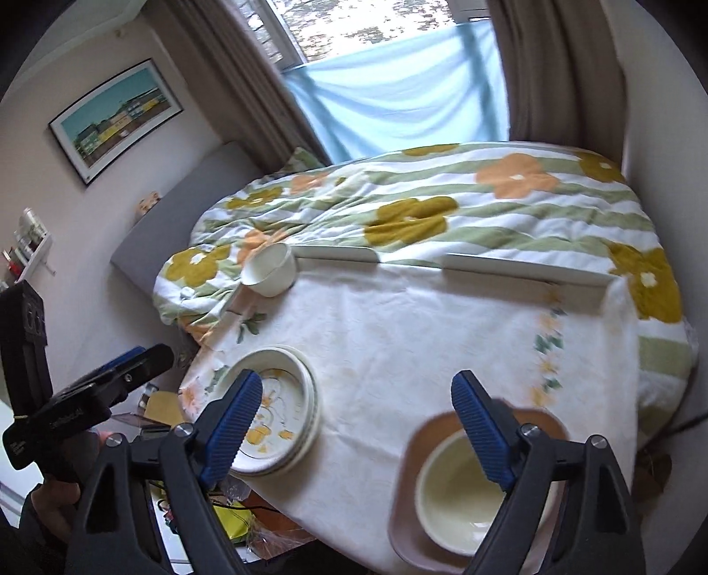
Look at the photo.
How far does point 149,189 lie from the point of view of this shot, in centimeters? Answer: Approx. 104.4 cm.
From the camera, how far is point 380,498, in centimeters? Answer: Approx. 22.0 cm.
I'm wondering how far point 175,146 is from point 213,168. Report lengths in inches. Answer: Approx. 11.7 in.
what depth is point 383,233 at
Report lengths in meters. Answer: Approx. 0.774 m.
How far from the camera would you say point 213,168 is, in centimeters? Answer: Approx. 128.6 cm.
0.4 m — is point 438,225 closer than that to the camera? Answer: No.
